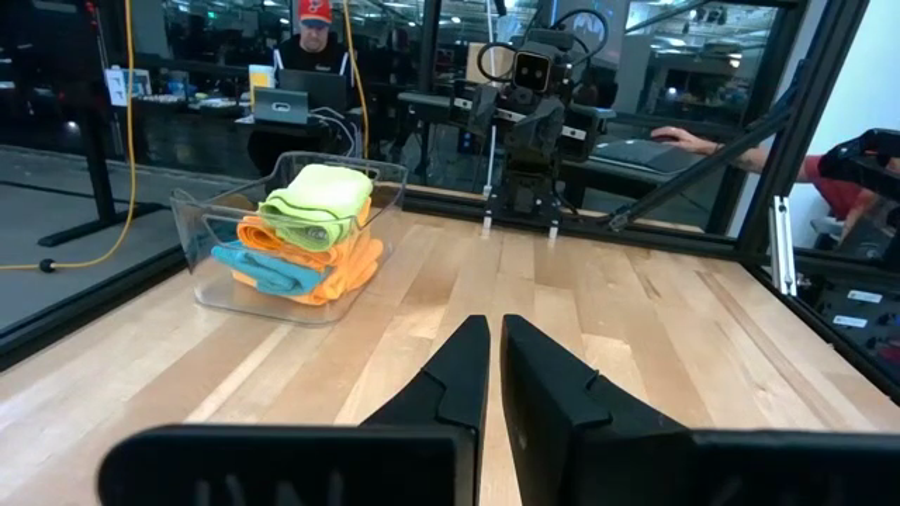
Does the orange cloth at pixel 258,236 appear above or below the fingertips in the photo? Above
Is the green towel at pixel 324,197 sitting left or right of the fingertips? Left
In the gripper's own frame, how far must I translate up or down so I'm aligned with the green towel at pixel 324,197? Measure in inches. 1.5in down
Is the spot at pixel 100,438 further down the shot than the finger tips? Yes
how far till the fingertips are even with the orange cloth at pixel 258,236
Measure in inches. Approximately 11.7in
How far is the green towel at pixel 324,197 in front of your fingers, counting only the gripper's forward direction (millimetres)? Approximately 330mm
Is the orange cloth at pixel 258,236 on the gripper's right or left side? Left
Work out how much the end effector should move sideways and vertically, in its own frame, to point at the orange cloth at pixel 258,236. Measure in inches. 7.5in to the left / 2.6in down
